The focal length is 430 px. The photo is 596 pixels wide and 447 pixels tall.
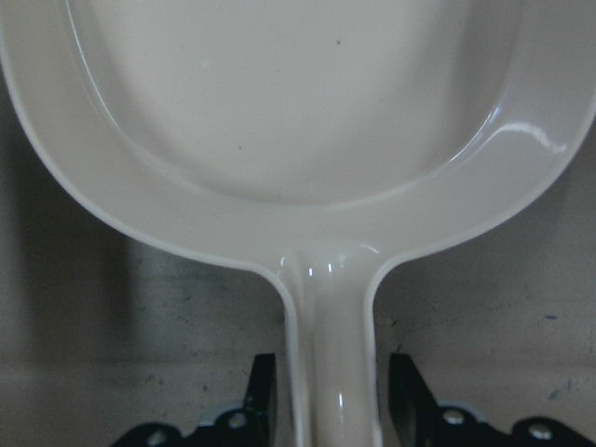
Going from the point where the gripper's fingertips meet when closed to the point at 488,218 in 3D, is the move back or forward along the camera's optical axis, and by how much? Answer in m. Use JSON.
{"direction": "back", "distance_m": 0.023}

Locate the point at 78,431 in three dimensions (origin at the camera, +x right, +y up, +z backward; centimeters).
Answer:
(-11.6, -10.9, -22.6)

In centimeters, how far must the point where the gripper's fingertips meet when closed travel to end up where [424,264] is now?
8.6

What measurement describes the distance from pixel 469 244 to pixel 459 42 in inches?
3.81

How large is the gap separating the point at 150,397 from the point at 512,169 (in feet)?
0.663

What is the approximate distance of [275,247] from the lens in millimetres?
157

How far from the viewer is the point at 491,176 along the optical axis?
171 mm

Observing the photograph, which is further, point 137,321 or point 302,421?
point 137,321

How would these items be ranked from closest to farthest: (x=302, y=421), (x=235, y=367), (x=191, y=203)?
1. (x=302, y=421)
2. (x=191, y=203)
3. (x=235, y=367)

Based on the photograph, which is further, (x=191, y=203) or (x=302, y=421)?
(x=191, y=203)

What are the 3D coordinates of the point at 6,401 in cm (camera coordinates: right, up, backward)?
(-15.2, -9.2, -22.2)

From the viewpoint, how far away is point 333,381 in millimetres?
144

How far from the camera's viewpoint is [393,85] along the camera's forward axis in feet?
0.667

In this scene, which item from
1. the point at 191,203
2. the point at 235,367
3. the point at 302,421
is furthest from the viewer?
the point at 235,367

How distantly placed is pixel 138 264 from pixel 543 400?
0.225 meters

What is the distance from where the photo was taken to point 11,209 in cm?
20.7

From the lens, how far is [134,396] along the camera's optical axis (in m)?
0.224

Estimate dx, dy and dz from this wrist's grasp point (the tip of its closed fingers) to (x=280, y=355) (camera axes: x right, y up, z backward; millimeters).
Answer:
(-22, -10, -63)

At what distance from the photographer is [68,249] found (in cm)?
21.1

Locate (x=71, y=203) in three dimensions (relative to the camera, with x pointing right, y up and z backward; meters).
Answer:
(-0.110, 0.010, -0.208)

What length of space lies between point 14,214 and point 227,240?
0.123 m

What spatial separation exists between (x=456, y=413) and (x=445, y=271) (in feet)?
0.377

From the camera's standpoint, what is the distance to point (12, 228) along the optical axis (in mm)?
208

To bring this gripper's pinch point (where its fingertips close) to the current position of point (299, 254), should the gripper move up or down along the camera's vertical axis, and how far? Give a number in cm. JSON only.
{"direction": "up", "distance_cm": 4.7}

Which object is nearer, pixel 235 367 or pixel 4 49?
pixel 4 49

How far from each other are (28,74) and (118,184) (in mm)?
52

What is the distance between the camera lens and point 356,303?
146mm
